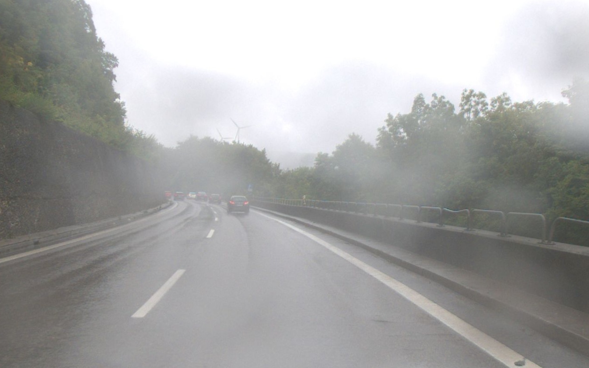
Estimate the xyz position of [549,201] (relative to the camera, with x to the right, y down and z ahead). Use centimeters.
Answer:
(1212, 79, 3574)

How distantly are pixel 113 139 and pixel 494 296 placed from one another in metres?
42.4

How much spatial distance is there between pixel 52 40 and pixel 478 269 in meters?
72.0

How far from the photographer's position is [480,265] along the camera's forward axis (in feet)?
44.4

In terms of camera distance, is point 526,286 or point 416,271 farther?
point 416,271

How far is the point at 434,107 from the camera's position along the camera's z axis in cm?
6328

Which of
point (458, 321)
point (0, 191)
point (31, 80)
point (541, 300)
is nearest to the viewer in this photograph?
point (458, 321)

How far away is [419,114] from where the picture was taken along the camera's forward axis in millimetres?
61015

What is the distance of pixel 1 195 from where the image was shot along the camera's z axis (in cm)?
2206

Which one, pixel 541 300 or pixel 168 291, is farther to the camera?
pixel 168 291

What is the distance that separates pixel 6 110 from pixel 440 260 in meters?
15.5

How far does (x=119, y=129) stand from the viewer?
175 feet

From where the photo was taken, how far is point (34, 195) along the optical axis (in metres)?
25.4

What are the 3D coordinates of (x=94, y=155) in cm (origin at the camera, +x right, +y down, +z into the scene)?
(-1027, -137, 3885)

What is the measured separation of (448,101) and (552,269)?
5559 cm

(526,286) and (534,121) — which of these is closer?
(526,286)

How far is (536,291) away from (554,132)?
2719cm

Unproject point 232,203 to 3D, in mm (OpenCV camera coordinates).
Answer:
(-5171, 1506, 62653)

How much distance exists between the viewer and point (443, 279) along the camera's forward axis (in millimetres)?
13231

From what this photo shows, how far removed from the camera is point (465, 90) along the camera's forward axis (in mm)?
57028

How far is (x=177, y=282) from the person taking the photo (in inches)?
517

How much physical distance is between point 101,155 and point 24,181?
1744 centimetres

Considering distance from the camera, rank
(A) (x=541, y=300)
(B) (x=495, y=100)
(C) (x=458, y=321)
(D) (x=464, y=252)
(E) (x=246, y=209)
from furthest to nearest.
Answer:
(E) (x=246, y=209) → (B) (x=495, y=100) → (D) (x=464, y=252) → (A) (x=541, y=300) → (C) (x=458, y=321)
